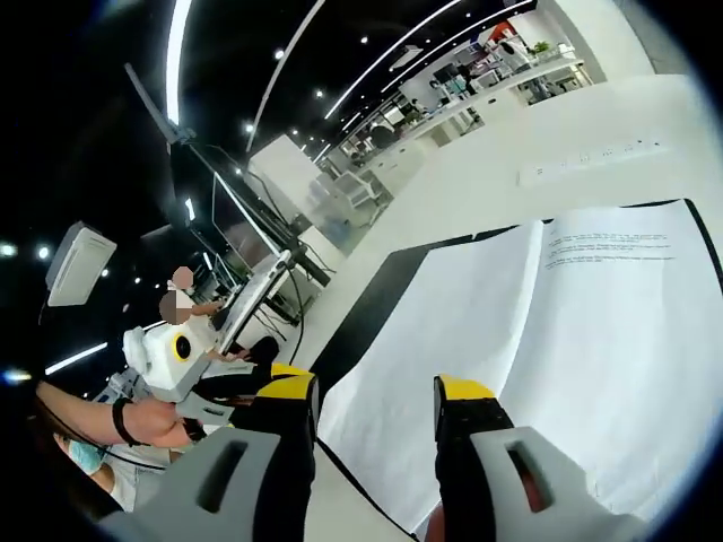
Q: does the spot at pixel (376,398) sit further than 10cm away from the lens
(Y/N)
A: Y.
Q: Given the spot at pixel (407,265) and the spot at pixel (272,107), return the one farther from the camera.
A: The spot at pixel (272,107).
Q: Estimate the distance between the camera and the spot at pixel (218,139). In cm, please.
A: ~287.9cm.
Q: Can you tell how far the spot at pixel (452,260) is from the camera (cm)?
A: ~29.9cm.
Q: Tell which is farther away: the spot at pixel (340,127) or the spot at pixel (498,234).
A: The spot at pixel (340,127).
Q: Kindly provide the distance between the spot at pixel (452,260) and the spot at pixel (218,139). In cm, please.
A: ~431.7cm.
